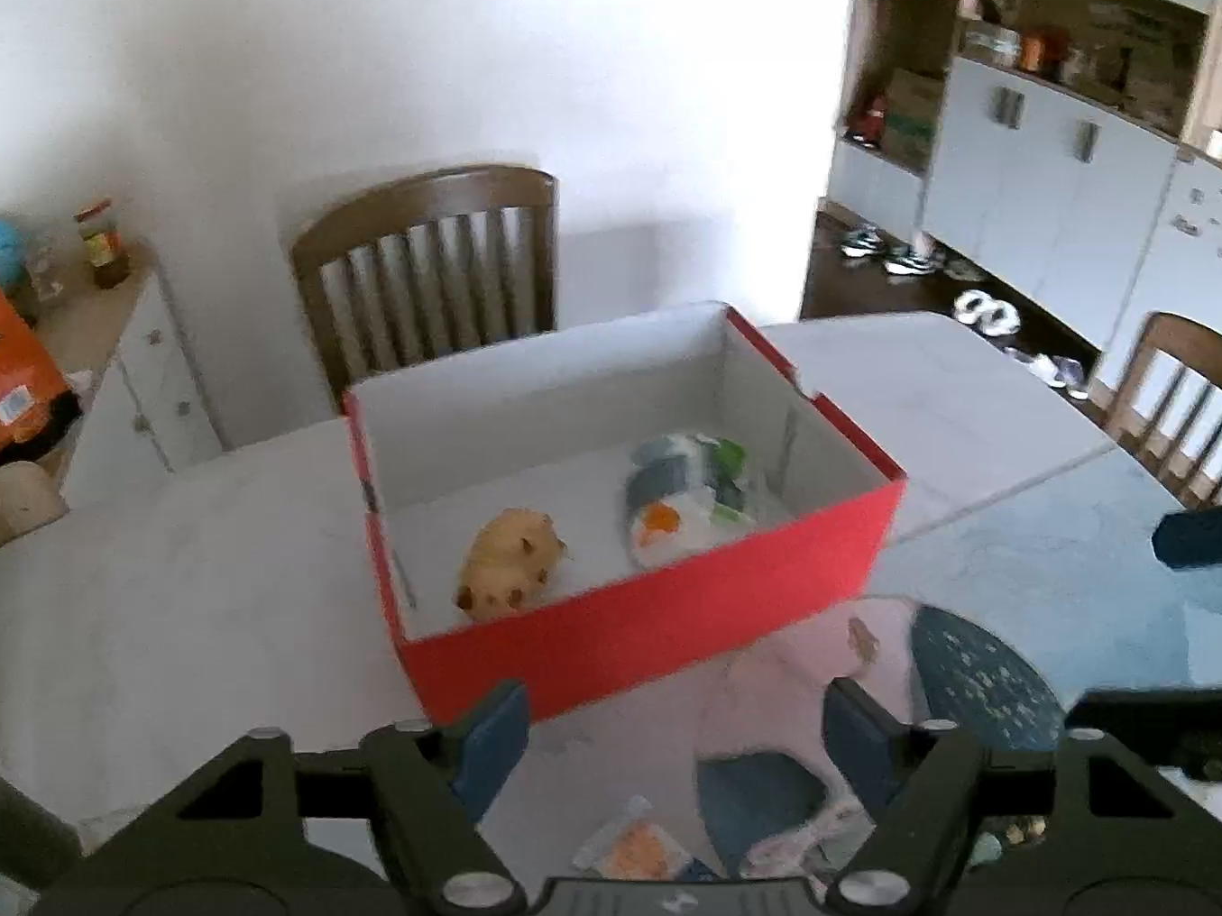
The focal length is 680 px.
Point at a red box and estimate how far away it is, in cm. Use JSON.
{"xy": [540, 423], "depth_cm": 47.5}
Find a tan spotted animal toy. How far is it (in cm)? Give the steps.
Location: (515, 553)
Edge pixels: (471, 548), (545, 586)
Apparent size = √((545 − 471)² + (586 − 548)²) = 83 px
Actual size ≈ 5.1 cm
Distance = focal length × actual size / apparent size = 680 × 5.1 / 83 = 41.8 cm
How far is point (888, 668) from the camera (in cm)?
40.2
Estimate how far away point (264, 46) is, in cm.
66.2
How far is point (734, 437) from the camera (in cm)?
52.9
